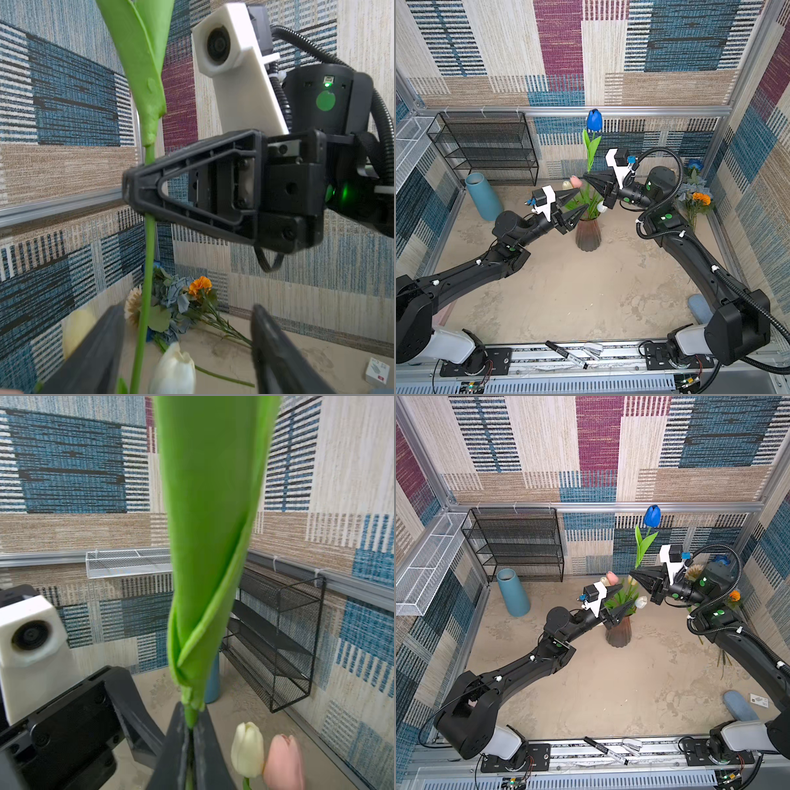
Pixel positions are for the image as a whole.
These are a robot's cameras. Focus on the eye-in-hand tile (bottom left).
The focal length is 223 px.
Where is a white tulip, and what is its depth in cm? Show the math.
Position in the image: (247, 749)
Edges: (231, 755), (264, 755)
Size in the image = 264 - 231 = 33 px
Actual size: about 3.1 cm
Distance from the camera = focal length * actual size / size in the image = 223 * 3.1 / 33 = 20.9 cm
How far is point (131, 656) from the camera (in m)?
0.817
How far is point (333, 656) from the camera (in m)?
0.523
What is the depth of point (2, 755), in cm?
12.5
